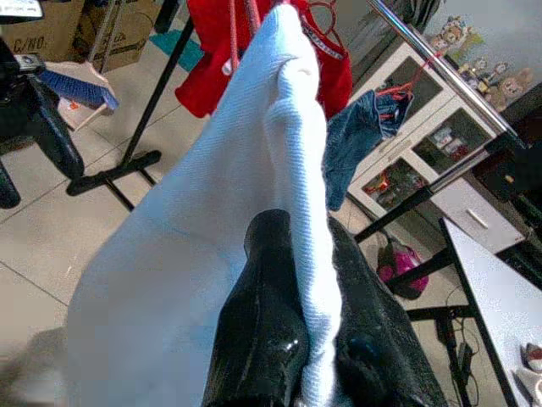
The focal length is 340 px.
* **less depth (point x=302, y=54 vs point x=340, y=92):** point x=302, y=54
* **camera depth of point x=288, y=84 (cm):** 7
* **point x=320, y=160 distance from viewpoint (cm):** 6
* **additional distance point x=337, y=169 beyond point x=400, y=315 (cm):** 76
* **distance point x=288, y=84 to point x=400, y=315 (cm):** 5
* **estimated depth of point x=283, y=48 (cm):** 7
